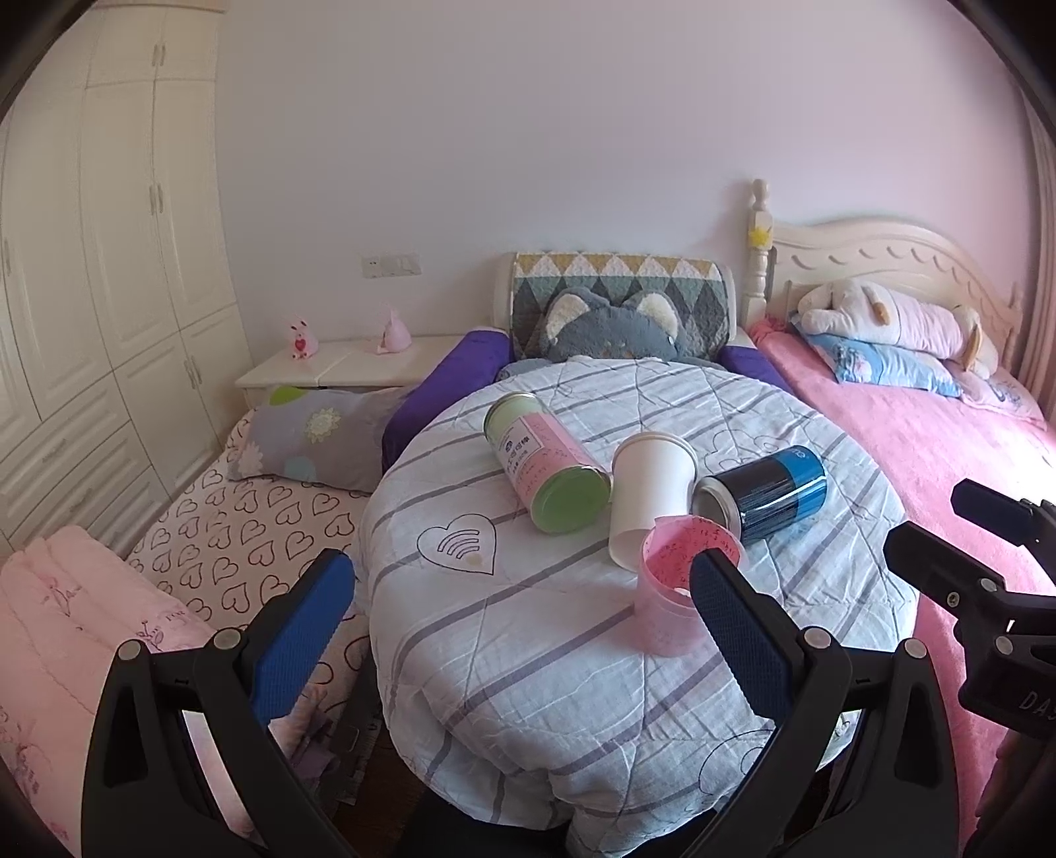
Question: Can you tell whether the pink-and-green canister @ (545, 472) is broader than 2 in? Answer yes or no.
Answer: Yes

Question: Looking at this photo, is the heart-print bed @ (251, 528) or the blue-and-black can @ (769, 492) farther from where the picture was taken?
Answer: heart-print bed

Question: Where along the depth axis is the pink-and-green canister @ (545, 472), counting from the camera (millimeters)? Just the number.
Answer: 292

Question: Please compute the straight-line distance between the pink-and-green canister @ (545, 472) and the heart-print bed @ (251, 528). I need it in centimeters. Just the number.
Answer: 100.8

